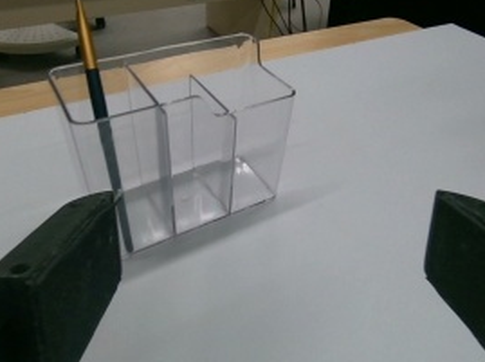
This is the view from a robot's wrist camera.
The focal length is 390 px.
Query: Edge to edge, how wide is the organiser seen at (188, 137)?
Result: Approximately 12.6 centimetres.
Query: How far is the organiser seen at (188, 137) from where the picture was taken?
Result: Approximately 20.8 centimetres.
